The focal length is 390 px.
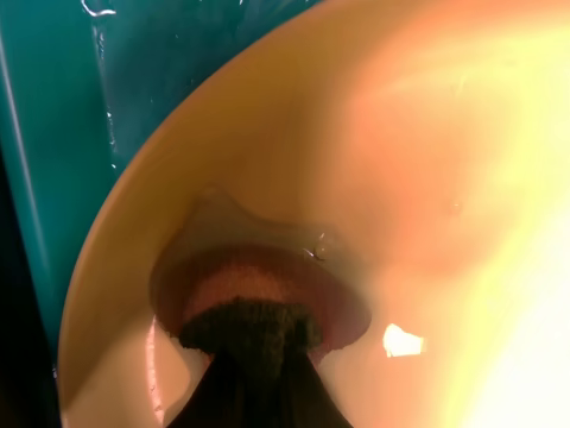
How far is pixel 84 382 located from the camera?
0.294 ft

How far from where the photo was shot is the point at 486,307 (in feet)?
0.308

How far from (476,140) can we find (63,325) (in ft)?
0.326

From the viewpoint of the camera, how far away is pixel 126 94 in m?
0.077

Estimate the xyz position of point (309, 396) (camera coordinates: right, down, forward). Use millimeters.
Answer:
(4, 30, 63)

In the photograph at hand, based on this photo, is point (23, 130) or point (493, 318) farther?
point (493, 318)

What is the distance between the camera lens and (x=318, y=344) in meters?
0.091

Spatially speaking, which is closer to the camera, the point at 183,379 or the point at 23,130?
the point at 23,130

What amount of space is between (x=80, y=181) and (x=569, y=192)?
4.12 inches

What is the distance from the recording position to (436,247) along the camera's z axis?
0.289 ft

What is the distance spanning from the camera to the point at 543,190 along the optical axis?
0.085 m

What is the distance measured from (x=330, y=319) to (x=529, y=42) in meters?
0.069

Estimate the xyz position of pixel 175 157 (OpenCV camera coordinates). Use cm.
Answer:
(-2.3, -1.2, 7.9)

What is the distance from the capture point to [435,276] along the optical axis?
0.298 feet

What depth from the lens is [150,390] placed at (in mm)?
94

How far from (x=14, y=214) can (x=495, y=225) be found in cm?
10.4

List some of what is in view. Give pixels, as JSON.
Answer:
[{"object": "reddish ring", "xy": [271, 276]}]
